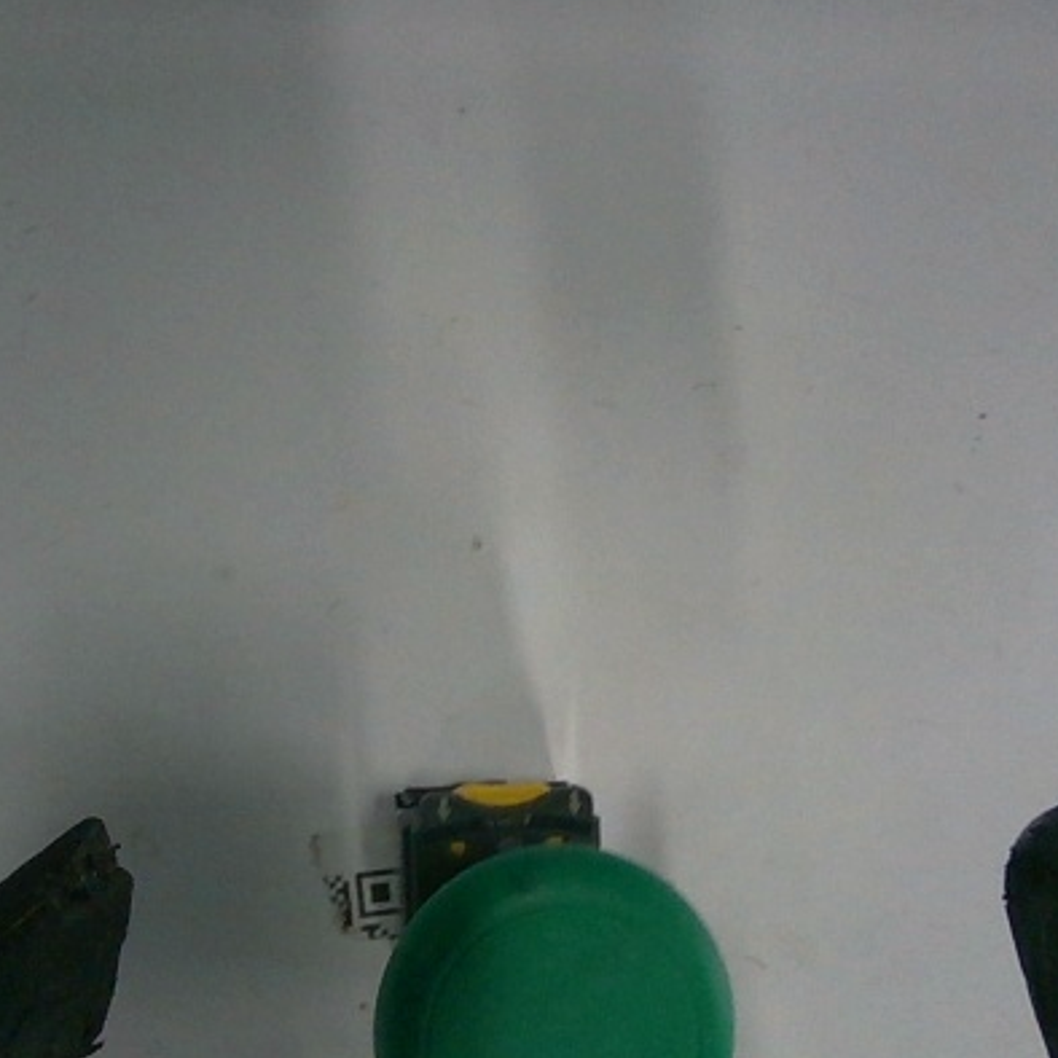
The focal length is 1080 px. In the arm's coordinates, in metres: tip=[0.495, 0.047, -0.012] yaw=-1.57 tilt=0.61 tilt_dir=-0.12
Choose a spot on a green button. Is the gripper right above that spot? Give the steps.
Green button: at (557, 1029)
Spot straight below the gripper: (550, 844)
Offset right in the picture ≈ 0.001 m
Offset up in the picture ≈ -0.019 m
Picture right, in the arm's axes = (cos(yaw), sin(yaw)) = (cos(-1.57), sin(-1.57)) = (0.001, -1.000)
Picture up, in the arm's axes = (-sin(yaw), cos(yaw)) = (1.000, 0.001)
Move = offset right × picture right + offset up × picture up = 0.001 × (0.001, -1.000) + (-0.019) × (1.000, 0.001) = (-0.019, -0.001) m
New position = tip + move = (0.495, 0.047) + (-0.019, -0.001) = (0.476, 0.046) m
Distance to move = √((-0.019)² + (-0.001)²) = 0.019 m
Lined up (within 0.02 m)? 0.019 < 0.02, so yes
